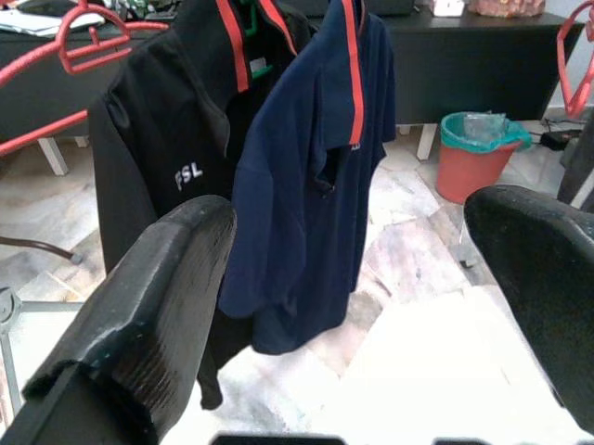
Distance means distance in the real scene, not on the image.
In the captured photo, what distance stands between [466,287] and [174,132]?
3.276ft

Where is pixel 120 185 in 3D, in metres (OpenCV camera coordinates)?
(-0.157, -0.029, 0.327)

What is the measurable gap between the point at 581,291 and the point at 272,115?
0.321 m

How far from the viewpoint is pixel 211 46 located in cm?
34.0

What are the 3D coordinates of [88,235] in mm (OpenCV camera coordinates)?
(-733, 57, 1295)

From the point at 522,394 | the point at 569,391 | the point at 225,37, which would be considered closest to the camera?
the point at 569,391

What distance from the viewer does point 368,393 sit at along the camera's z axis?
848 mm

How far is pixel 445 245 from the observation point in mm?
1231

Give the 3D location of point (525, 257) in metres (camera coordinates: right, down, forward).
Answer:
(0.049, 0.008, 0.080)

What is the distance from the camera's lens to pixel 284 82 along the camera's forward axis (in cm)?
35.2

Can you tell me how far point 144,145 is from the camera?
33.5 cm

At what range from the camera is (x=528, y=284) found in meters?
0.080

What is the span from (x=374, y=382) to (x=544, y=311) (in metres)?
0.883

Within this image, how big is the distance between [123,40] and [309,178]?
0.257 meters

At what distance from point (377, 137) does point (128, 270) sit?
0.580 m

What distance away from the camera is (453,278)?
1118 millimetres

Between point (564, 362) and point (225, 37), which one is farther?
point (225, 37)

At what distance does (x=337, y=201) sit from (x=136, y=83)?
32.8cm

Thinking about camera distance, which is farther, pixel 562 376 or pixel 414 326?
pixel 414 326

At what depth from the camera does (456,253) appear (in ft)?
3.950

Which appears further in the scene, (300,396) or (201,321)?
(300,396)

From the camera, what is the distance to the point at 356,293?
3.526 ft

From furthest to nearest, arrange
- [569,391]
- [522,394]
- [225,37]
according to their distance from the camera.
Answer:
[522,394]
[225,37]
[569,391]
